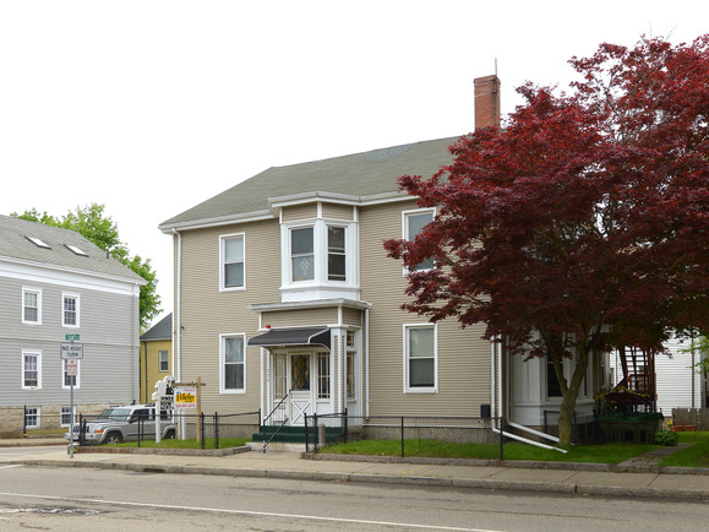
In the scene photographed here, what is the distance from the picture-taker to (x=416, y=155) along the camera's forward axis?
26.6 meters

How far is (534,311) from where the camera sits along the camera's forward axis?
1684cm

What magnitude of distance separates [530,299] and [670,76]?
18.8 feet

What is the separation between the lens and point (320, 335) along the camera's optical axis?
2200 cm

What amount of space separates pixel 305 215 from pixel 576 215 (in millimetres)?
9870

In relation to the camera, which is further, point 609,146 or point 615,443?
point 615,443

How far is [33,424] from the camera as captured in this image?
127 feet

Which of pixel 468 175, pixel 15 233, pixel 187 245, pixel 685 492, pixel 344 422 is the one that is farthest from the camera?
pixel 15 233

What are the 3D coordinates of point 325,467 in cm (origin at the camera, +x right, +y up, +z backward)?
(-67, -457, -1820)

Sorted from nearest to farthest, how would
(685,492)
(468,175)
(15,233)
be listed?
(685,492)
(468,175)
(15,233)

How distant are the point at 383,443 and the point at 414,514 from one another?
8.67m

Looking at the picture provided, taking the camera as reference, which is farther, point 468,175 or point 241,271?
point 241,271

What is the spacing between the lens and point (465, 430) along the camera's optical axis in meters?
21.2

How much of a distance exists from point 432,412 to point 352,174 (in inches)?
338

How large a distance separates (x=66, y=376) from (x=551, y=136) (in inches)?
1250

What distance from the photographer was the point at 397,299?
23029mm

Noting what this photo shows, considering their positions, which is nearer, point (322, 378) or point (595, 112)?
point (595, 112)

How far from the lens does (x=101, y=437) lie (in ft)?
86.7

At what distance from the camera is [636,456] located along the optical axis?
60.5 ft

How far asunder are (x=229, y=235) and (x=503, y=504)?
578 inches

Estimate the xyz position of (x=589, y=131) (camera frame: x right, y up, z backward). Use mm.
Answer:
(4596, 2621, -15578)

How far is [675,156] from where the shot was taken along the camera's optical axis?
15.7m

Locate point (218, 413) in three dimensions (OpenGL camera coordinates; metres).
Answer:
(-4.26, -4.63, -25.19)
